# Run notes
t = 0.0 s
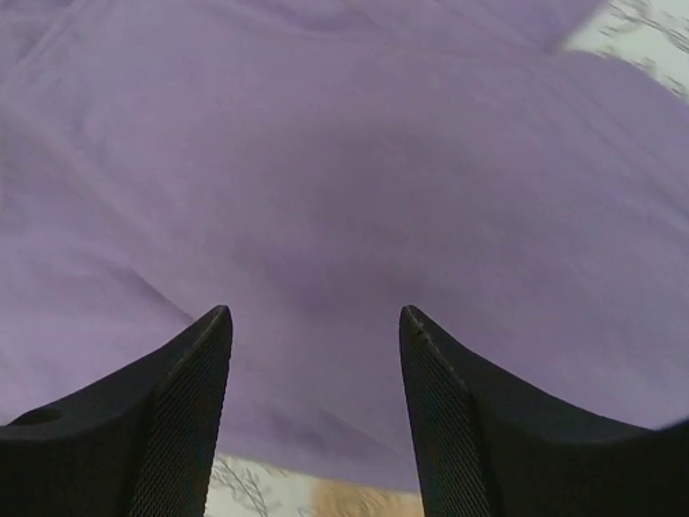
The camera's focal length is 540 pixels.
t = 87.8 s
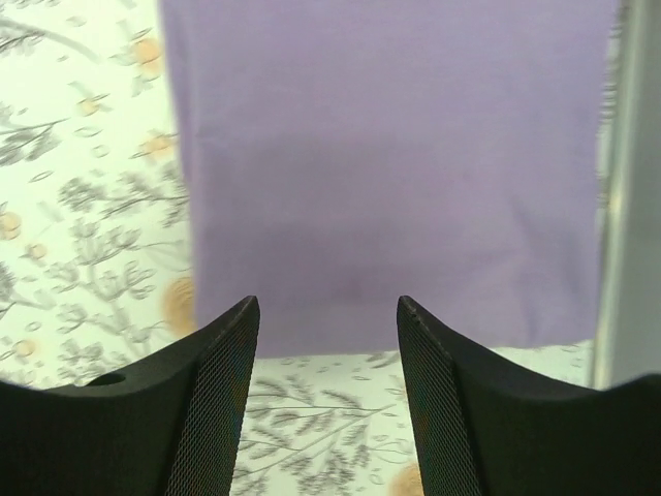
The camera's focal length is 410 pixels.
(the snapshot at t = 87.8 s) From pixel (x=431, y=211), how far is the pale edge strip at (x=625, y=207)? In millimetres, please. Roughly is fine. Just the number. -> 127
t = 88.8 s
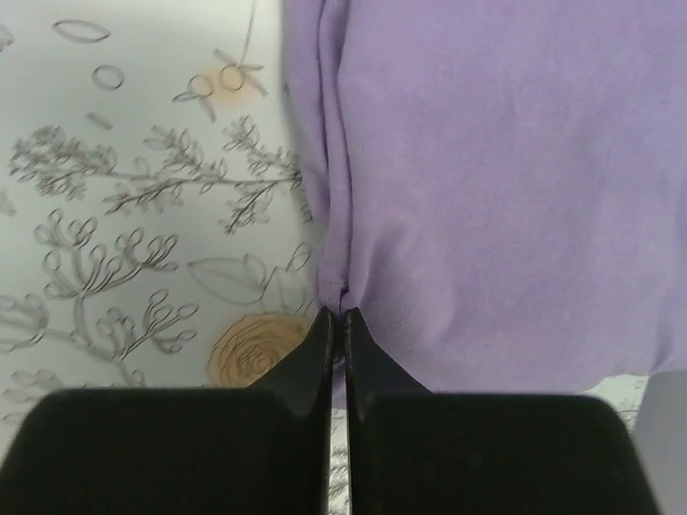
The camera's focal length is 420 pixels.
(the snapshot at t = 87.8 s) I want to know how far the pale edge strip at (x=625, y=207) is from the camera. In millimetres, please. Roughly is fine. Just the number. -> 252
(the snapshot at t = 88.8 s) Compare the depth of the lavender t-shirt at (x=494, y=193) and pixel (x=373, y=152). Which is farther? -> lavender t-shirt at (x=494, y=193)
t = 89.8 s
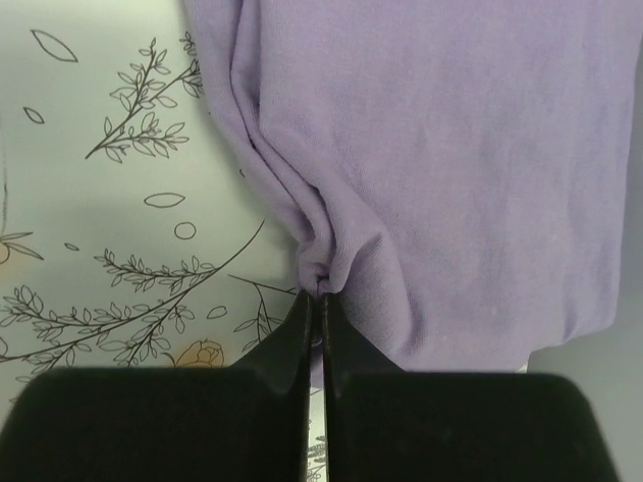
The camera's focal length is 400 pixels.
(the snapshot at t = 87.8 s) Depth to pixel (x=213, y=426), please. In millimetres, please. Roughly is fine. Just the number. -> 93
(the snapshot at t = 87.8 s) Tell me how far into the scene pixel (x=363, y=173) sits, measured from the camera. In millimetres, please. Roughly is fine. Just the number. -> 229
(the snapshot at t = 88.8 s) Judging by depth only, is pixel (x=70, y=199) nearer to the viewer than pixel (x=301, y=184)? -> yes
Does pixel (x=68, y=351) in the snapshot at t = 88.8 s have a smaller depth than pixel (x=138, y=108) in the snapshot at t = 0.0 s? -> yes
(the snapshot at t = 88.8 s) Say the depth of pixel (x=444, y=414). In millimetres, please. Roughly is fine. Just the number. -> 33
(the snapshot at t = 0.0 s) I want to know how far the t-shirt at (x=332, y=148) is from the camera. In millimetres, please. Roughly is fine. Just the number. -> 233
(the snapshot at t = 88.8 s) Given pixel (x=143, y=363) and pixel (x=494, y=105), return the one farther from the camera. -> pixel (x=494, y=105)
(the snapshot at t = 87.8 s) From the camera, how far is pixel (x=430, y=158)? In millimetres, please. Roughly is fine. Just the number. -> 233
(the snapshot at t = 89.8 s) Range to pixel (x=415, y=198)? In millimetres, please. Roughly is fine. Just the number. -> 155
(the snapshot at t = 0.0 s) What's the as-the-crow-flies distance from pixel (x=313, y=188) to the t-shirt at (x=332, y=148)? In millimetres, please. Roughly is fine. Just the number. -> 19
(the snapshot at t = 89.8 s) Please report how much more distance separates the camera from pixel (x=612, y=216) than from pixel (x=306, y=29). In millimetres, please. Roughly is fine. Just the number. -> 92
